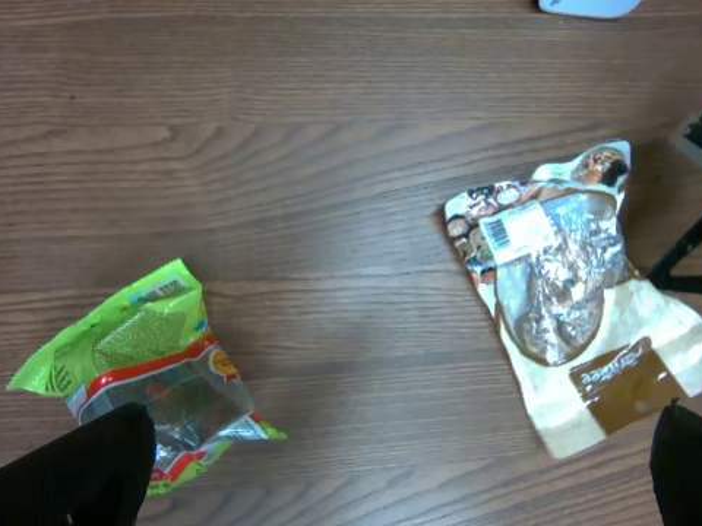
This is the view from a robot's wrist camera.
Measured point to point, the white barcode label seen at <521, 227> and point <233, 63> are 26 cm apart.
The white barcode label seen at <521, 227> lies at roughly 36 cm from the camera.
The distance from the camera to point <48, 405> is 37 cm.
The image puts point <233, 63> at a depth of 39 cm.
